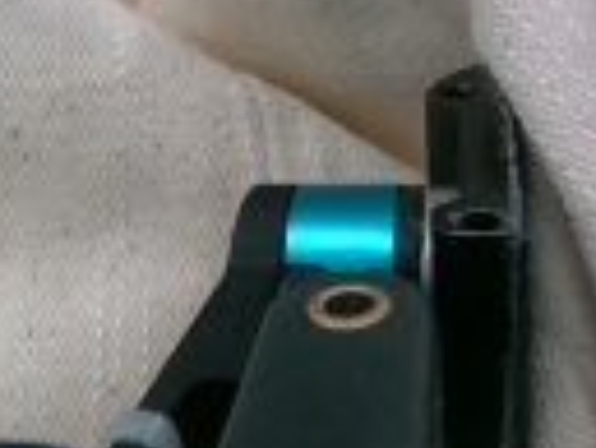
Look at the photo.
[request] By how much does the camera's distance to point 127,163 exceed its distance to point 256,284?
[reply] Roughly 8 centimetres.
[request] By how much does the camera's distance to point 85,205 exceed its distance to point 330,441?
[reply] Roughly 10 centimetres.
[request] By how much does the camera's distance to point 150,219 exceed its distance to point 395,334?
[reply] Roughly 9 centimetres.
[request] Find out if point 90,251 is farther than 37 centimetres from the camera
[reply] No.
